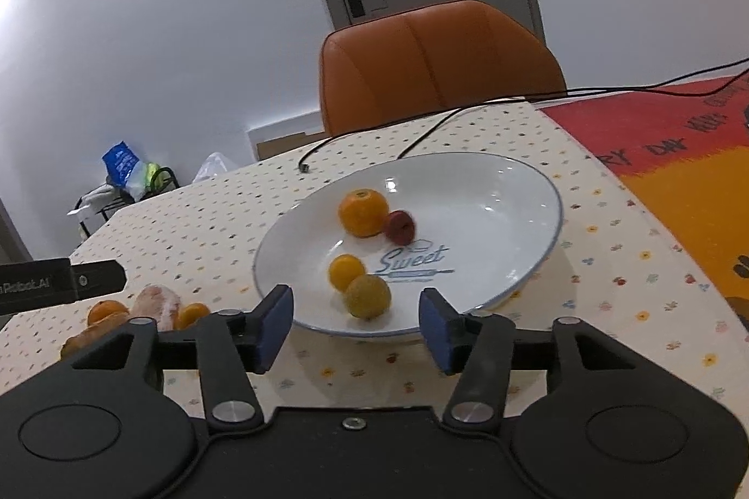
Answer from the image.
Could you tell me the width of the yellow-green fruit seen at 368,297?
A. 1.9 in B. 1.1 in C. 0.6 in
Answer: B.
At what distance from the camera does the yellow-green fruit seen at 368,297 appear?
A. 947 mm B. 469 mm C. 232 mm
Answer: C.
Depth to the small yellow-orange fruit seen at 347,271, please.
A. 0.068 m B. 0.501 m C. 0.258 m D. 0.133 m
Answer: C.
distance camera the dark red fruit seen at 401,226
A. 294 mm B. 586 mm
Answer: A.
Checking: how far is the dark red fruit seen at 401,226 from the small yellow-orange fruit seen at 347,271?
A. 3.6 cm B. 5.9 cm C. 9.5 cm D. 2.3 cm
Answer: B.
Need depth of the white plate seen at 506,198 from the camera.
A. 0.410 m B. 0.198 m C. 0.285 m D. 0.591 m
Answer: C.
